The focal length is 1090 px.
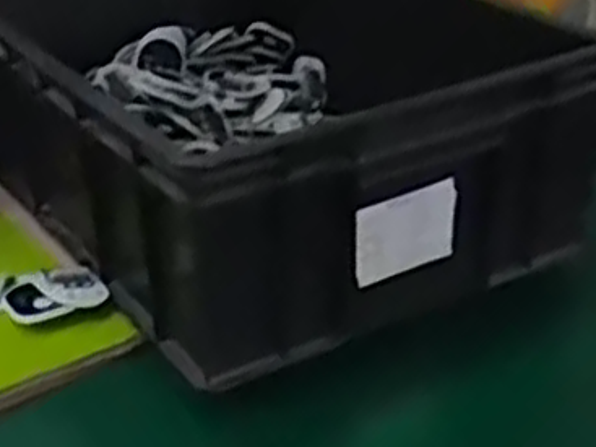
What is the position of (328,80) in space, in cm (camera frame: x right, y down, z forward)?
(3.1, -14.6, 113.2)

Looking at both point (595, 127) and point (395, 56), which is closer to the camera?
point (595, 127)

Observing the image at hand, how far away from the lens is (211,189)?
2.064 ft

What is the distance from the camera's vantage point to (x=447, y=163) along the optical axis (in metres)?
0.733

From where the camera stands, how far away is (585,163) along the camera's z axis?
813 mm

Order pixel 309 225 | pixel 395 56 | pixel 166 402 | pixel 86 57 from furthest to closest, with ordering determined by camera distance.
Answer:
pixel 86 57
pixel 395 56
pixel 166 402
pixel 309 225

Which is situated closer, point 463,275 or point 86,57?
point 463,275

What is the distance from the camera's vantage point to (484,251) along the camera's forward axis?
31.35 inches

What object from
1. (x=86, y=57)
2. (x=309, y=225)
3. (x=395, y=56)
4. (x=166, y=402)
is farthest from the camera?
(x=86, y=57)

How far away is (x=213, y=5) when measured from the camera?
1156mm

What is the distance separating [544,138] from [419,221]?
0.100 m

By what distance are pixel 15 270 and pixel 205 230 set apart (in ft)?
0.853

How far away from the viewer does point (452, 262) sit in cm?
79.0

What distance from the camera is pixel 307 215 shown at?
68.8 centimetres

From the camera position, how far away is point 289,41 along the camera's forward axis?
1141 millimetres

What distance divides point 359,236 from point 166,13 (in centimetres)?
53.1

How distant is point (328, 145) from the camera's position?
2.189 feet

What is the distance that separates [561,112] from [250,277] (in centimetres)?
24.4

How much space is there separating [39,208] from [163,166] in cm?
32.6

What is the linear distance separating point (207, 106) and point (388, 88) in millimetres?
197

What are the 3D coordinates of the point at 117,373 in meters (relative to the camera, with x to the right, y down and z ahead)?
(-0.129, 0.107, 0.774)

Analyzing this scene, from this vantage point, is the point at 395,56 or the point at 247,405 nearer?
the point at 247,405

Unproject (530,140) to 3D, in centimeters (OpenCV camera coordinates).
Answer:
(15.4, -5.5, 74.6)
